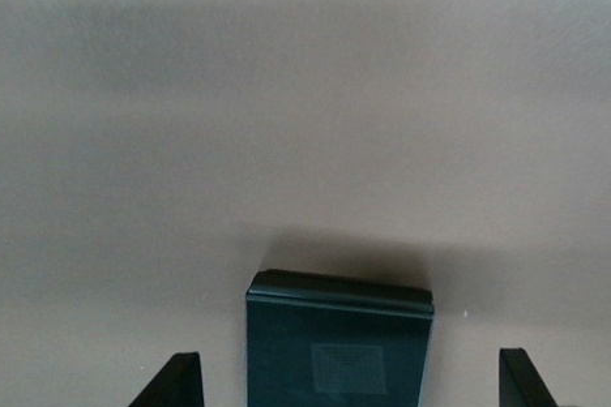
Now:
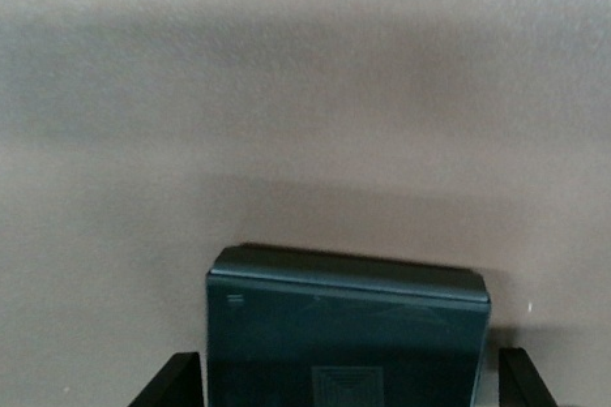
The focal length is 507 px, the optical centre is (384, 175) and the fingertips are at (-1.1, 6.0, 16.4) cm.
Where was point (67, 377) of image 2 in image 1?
[142, 359]
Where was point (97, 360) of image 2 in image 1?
[164, 347]
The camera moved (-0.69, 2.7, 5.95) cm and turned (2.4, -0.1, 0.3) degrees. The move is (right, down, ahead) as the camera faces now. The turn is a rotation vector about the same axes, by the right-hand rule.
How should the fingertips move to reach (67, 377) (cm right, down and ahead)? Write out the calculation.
Match in image 1: (142, 359)
Lens distortion: small
With the camera's turn undone = (142, 359) rotated by (-2.4, 0.1, -0.3) degrees = (140, 385)
Parallax in x = 140 - 67 = 73 px
Pixels from centre = 140 - 384 = -244 px
Depth = (focal length * move right - pixels from centre * move ahead) / parallax = (507 * (-0.69) - (-244) * 5.95) / 73 = (-349.83 - (-1451.8)) / 73 = 1101.97 / 73 = 15.1 cm
Right of the camera: about -9.6 cm
Down from the camera: about 6.1 cm
Offset = (right, down, depth) - fingertips = (-9.6, 6.1, 15.1) - (-1.1, 6.0, 16.4) = (-8.5, 0.1, -1.3) cm
Between the fingers? no
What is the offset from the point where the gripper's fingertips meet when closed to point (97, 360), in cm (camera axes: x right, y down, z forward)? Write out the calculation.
Match in image 1: (164, 347)
Lens distortion: small
With the camera's turn undone = (164, 347) rotated by (-2.4, 0.1, -0.3) degrees = (163, 372)
Parallax in x = 163 - 97 = 66 px
Pixels from centre = 163 - 384 = -221 px
Depth = (focal length * move right - pixels from centre * move ahead) / parallax = (507 * (-0.69) - (-221) * 5.95) / 66 = (-349.83 - (-1314.95)) / 66 = 965.12 / 66 = 14.6 cm
Right of the camera = (x - centre x) * depth / focal length = (97 - 384) * 14.6 / 507 = -8.3 cm
Down from the camera = (y - centre y) * depth / focal length = (360 - 175) * 14.6 / 507 = 5.3 cm
Offset = (right, down, depth) - fingertips = (-8.3, 5.3, 14.6) - (-1.1, 6.0, 16.4) = (-7.2, -0.7, -1.8) cm
Between the fingers? no
